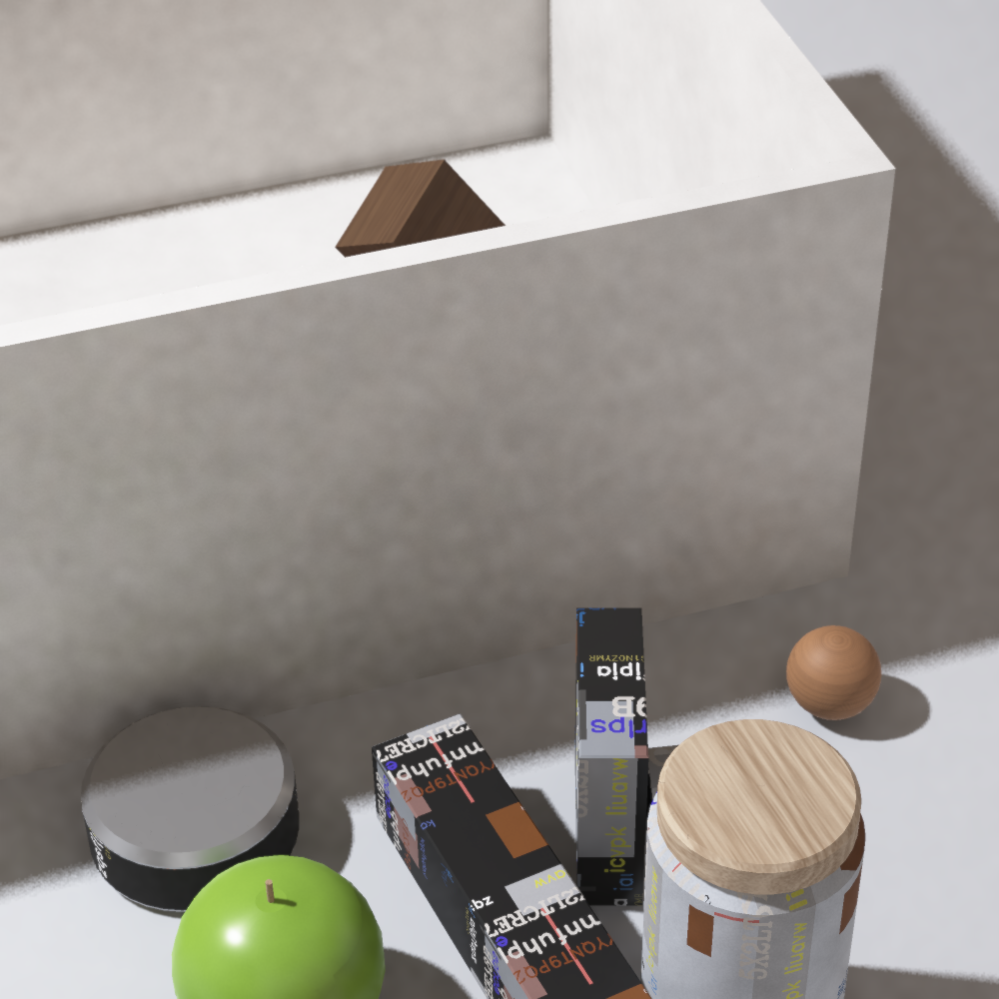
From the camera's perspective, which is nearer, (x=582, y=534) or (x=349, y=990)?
(x=349, y=990)

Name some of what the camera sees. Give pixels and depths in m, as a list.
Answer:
- jar (751, 866): 0.763 m
- ball (833, 672): 0.970 m

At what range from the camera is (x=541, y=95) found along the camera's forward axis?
1.317 metres

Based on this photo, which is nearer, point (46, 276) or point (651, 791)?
point (651, 791)

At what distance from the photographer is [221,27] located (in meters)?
1.227

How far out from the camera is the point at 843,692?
97.2 cm

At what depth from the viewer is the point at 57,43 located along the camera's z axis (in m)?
1.203

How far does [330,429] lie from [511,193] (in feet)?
1.346

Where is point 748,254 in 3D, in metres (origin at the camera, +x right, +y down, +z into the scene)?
(0.098, -0.097, 0.922)

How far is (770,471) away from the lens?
100.4 centimetres

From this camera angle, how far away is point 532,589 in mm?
1005

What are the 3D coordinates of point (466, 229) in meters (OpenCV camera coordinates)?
(-0.016, -0.126, 1.091)

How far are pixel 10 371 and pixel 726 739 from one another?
11.38 inches

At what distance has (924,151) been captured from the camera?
1.321m

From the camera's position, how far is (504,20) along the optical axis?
50.32 inches

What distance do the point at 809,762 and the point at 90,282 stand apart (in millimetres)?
581

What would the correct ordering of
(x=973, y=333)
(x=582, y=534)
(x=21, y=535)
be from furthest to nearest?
(x=973, y=333) → (x=582, y=534) → (x=21, y=535)

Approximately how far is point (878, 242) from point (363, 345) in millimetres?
214
